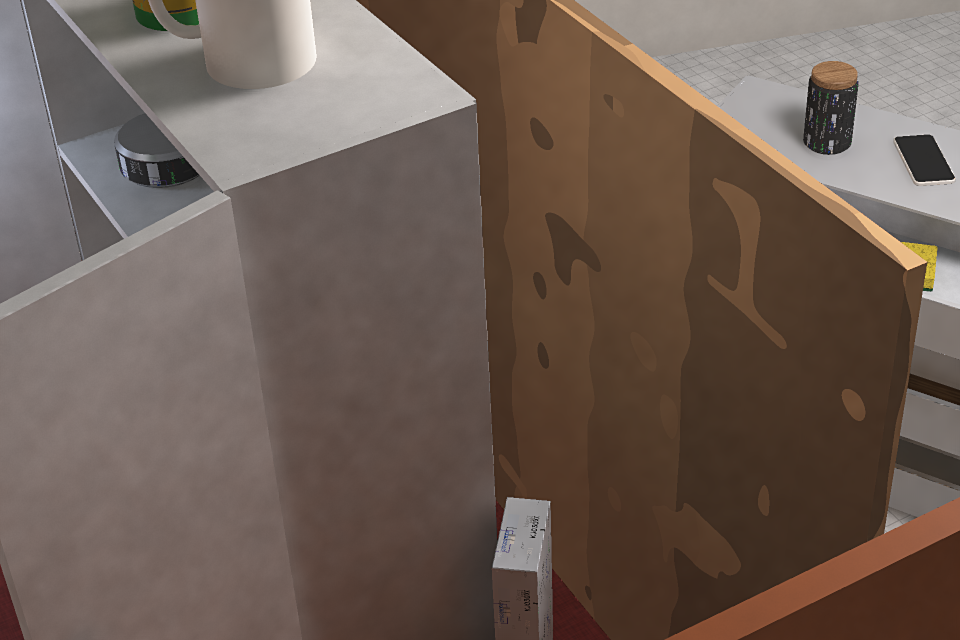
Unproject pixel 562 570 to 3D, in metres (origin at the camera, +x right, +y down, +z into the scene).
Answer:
(0.109, 0.331, 2.172)

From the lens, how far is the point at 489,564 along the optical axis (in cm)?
147.8

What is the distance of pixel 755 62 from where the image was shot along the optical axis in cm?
420.6

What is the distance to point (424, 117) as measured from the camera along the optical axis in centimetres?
117.4

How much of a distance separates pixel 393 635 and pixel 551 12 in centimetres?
64.6

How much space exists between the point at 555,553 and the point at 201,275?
1146mm

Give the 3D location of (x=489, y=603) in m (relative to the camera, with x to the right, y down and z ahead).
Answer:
(0.009, 0.260, 1.509)

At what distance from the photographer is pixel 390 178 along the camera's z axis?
118.1 cm

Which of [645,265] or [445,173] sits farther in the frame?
[645,265]

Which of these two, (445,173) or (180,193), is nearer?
(445,173)

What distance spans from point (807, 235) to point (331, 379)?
0.43 metres

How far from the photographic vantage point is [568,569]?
7.060ft

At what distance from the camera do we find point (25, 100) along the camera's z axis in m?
1.50

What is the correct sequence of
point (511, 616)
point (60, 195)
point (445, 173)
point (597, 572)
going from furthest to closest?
point (597, 572) → point (60, 195) → point (511, 616) → point (445, 173)

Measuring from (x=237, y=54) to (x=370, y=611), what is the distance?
0.51 metres

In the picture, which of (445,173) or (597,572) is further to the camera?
(597,572)

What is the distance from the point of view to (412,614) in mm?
1458

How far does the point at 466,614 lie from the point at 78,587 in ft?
1.44

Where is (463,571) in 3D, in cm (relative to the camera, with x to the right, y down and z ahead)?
(-1.5, 22.4, 146.4)

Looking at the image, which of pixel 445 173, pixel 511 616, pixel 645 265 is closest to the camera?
pixel 445 173

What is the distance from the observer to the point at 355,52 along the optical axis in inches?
49.34

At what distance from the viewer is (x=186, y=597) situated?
4.109ft

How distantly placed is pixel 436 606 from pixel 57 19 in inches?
24.54
